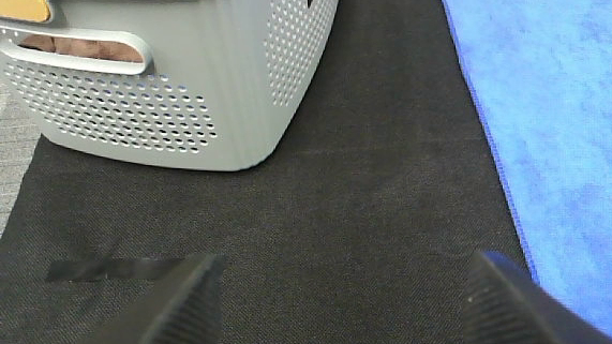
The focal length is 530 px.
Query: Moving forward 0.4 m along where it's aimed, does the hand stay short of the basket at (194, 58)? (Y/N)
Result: N
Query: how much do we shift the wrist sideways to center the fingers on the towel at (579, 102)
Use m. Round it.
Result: right: 0.23
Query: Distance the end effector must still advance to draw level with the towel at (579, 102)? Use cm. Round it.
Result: 38
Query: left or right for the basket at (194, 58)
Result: left
